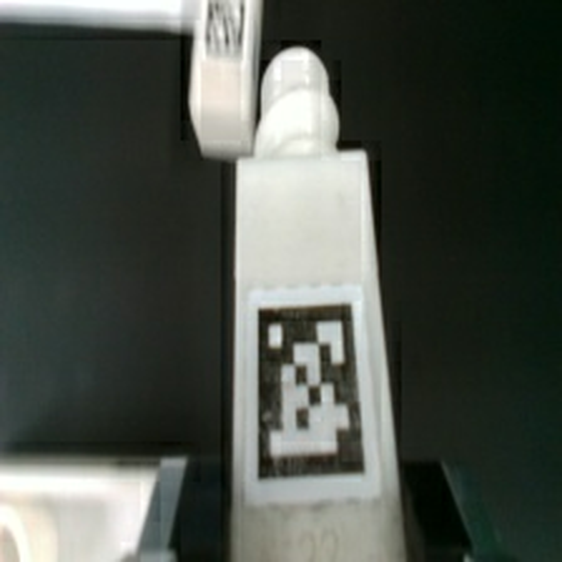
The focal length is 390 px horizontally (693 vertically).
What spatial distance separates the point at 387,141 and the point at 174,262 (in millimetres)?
125

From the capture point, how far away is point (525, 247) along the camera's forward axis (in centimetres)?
22.1

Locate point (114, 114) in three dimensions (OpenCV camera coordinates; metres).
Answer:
(-0.096, -0.051, 0.223)

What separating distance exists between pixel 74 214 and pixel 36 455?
0.07 m

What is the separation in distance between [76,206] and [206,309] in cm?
7.9

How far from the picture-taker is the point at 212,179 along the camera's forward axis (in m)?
0.22

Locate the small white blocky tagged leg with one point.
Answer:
[302,252]

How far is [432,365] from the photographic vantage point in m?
0.21

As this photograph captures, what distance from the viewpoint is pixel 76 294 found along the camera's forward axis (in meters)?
0.21

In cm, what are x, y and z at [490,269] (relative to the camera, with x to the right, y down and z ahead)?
(11.3, -0.2, 21.9)

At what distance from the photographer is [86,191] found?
219 mm

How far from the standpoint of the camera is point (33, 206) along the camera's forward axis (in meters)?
0.22

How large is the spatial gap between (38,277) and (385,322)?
187mm

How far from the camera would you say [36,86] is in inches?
8.79

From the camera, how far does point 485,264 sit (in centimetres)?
21.9
